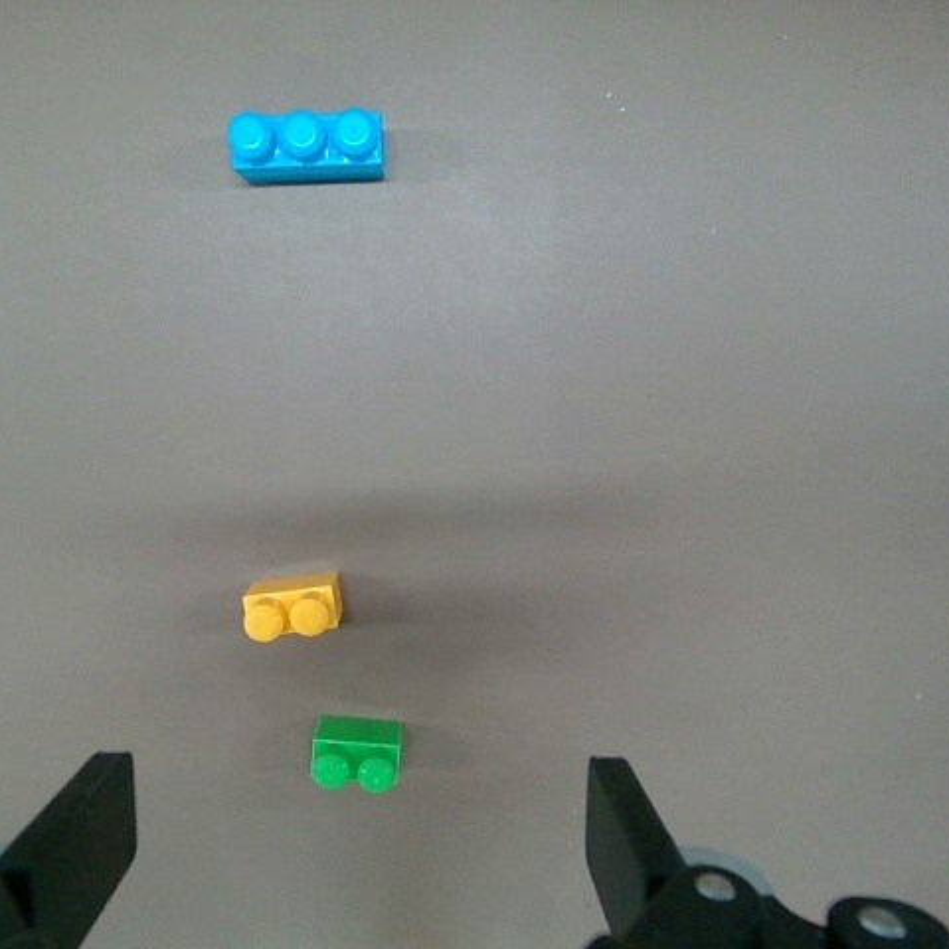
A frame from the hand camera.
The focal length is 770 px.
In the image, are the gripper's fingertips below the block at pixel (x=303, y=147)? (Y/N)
Y

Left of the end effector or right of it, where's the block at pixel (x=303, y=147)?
left

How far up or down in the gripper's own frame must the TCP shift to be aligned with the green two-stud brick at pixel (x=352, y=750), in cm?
down 15.9 cm

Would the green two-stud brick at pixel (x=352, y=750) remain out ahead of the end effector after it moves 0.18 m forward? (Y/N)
Y

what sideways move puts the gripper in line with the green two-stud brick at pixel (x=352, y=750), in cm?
left 3.3 cm

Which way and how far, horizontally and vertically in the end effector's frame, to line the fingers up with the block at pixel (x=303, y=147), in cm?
left 5.6 cm / up 23.7 cm

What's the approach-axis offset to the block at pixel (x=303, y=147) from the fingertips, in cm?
31.4 cm

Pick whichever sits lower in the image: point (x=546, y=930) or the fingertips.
point (x=546, y=930)

